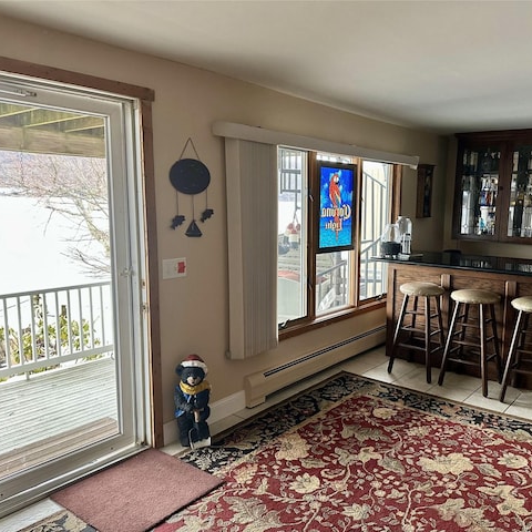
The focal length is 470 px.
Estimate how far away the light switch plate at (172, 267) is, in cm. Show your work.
Edge pixels: (161, 268), (186, 268)
Real size: about 15.0 cm
Apparent size = 186 - 161 = 25 px
Depth = focal length * real size / apparent size = 470 * 15.0 / 25 = 282.0 cm
